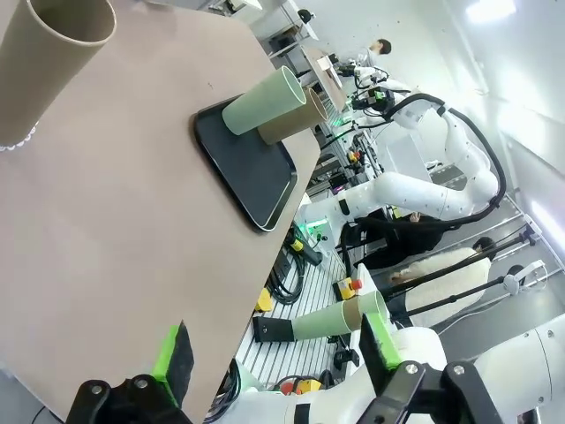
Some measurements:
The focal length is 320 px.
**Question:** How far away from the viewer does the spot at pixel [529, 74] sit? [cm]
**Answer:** 238.3 cm

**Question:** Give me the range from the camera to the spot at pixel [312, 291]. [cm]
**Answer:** 101.6 cm

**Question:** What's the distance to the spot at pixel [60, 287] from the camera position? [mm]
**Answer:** 241 mm

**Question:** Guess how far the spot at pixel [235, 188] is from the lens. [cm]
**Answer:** 54.6 cm

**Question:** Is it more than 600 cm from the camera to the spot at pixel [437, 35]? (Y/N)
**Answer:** N

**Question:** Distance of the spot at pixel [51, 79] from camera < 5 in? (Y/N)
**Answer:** N

